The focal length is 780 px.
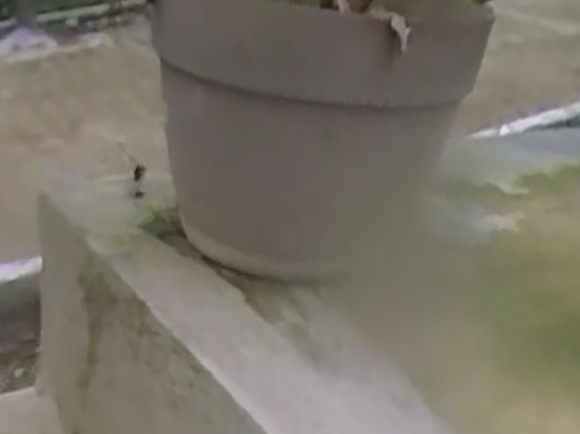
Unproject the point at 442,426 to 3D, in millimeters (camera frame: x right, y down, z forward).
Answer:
(94, 130, 482)

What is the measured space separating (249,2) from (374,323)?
0.805 feet

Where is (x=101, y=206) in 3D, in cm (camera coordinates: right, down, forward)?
(-16.9, -1.0, 71.4)

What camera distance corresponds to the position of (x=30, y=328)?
1.69 metres

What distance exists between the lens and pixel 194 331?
523mm

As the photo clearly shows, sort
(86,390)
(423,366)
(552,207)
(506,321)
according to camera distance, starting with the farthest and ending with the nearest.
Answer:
(552,207), (86,390), (506,321), (423,366)

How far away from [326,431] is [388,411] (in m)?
0.05

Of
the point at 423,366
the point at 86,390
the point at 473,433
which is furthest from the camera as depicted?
the point at 86,390

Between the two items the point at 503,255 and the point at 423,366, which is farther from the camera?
the point at 503,255

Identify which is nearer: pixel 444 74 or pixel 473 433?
pixel 473 433

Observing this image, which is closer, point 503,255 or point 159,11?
point 159,11

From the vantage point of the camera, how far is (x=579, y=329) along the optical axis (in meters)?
0.59

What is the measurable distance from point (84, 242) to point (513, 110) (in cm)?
204.2

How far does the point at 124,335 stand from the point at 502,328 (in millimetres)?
287

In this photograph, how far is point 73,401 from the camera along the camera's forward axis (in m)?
0.71

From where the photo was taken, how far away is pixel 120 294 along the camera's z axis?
590mm

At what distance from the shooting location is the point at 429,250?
26.89 inches

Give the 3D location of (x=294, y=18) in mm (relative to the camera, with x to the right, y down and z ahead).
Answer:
(3, -140, 555)

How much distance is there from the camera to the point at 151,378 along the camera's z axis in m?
0.56

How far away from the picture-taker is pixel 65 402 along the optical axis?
72.6 centimetres

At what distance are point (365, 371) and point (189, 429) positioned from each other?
12.5cm

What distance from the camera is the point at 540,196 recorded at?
2.780 feet

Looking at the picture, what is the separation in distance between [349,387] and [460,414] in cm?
7.3
